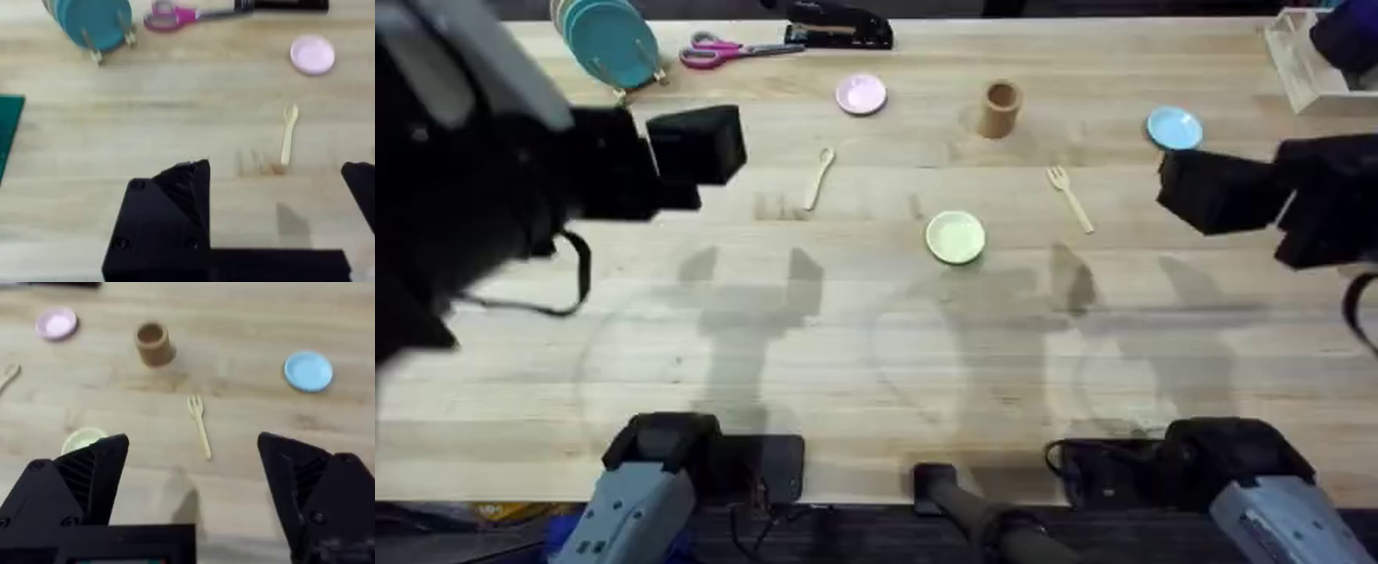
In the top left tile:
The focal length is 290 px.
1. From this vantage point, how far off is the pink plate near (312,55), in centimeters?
That's 53.2 cm.
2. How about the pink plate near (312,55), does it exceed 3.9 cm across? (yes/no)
yes
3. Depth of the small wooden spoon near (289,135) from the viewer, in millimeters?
Estimated at 480 mm.
